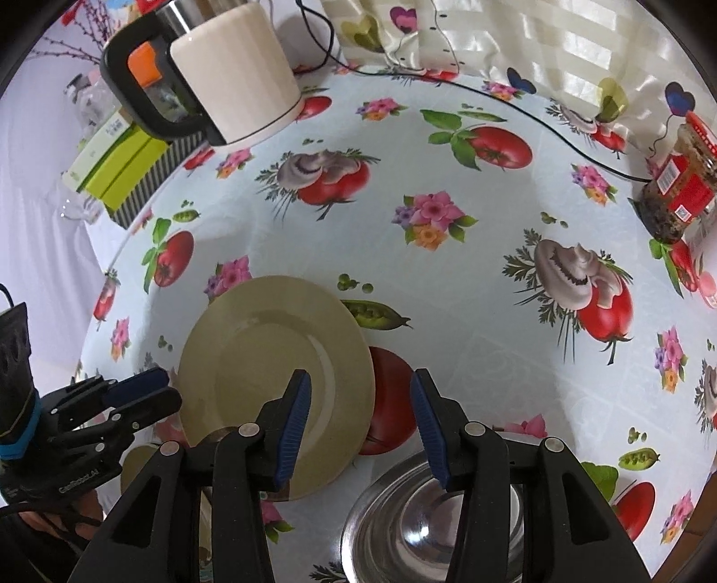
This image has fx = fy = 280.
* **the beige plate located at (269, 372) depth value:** 6.7 in
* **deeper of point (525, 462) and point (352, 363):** point (352, 363)
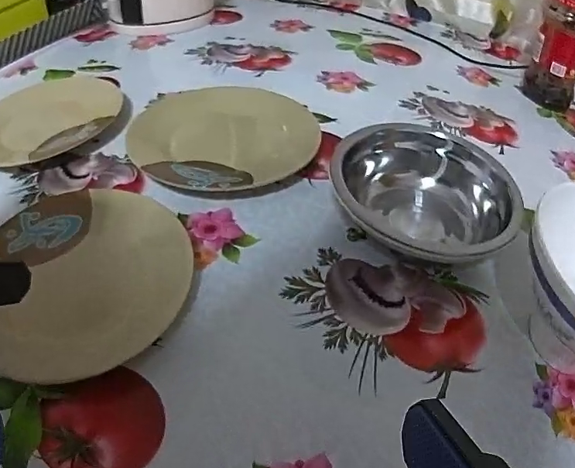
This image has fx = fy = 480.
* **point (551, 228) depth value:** 8.6 in
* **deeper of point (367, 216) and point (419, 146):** point (419, 146)
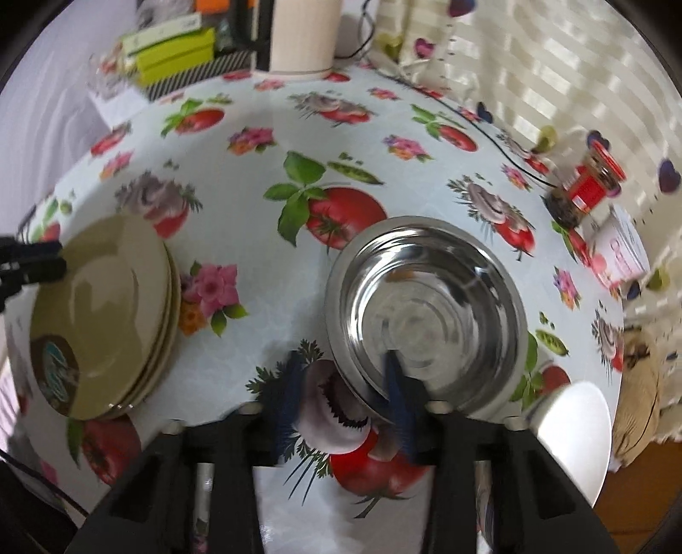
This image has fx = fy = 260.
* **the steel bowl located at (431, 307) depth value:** 6.9 in
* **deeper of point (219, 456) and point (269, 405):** point (269, 405)
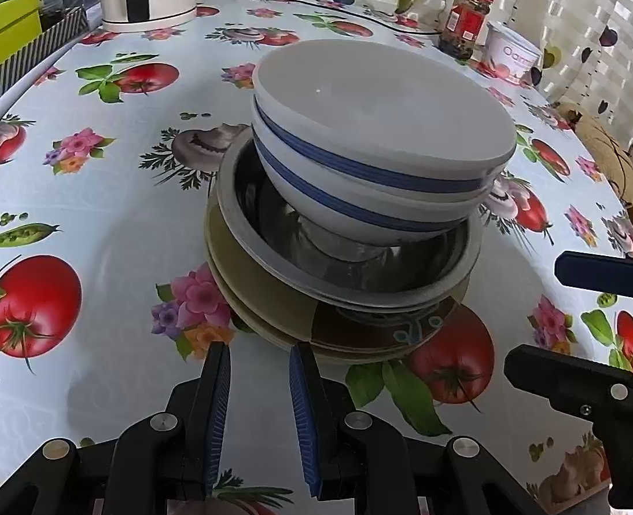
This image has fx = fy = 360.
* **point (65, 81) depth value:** 10.8 in
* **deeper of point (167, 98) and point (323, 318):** point (167, 98)
